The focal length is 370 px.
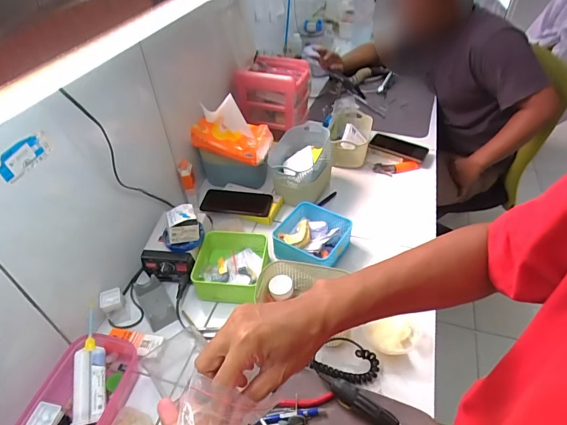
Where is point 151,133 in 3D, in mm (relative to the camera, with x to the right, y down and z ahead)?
(-294, -177, 820)

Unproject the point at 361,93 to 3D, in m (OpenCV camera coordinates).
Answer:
(0.260, -0.397, 1.225)

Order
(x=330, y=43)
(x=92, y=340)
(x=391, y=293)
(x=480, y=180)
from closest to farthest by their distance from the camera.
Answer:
(x=391, y=293) → (x=92, y=340) → (x=480, y=180) → (x=330, y=43)

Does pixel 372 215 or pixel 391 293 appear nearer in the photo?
pixel 391 293

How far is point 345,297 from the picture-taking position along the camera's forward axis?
36.1 centimetres

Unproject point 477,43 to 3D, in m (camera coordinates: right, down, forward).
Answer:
(0.558, -0.488, 1.057)

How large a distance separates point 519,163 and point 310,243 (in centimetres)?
94.1

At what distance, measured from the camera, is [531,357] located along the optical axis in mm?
324

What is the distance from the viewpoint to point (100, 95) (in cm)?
73.8

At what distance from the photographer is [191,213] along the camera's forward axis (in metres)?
0.68

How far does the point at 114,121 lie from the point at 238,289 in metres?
0.46

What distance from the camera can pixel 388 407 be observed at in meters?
0.56

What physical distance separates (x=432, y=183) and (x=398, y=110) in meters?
0.36

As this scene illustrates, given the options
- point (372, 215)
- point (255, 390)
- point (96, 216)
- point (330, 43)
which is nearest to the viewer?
point (255, 390)

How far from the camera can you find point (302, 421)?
54.3 cm

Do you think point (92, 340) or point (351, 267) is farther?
point (351, 267)

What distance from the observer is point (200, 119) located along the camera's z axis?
835 millimetres

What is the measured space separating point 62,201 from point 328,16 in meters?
1.35

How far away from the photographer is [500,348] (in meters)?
1.04

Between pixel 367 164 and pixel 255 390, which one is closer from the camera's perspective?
pixel 255 390

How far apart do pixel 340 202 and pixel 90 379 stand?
0.64 metres

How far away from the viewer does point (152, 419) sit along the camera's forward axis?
0.55 meters

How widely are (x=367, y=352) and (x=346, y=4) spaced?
1555 mm
